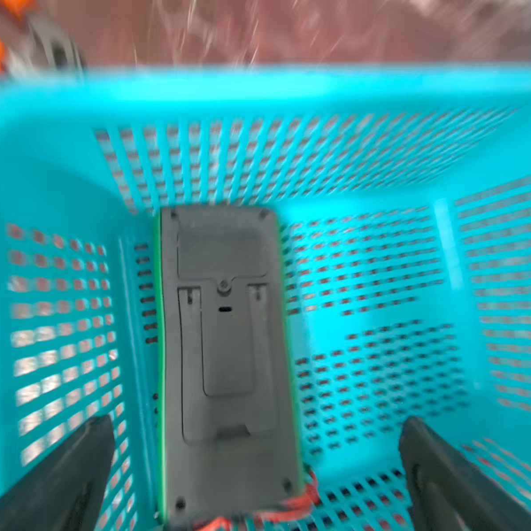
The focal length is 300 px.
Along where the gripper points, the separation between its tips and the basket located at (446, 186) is 202 millimeters.
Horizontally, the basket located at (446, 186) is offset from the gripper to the right.
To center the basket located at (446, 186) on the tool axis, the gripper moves 170 millimeters right and 25 millimeters up.
